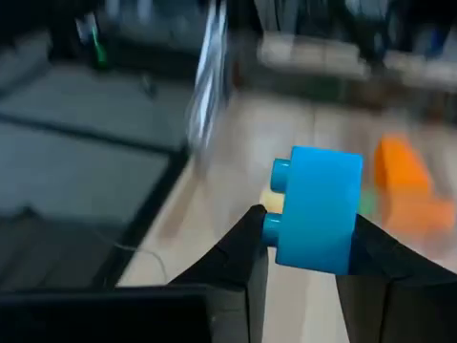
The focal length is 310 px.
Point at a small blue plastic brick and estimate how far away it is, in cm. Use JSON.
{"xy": [318, 177], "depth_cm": 8.2}
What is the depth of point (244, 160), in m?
0.33
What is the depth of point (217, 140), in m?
0.35
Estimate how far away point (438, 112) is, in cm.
38.4
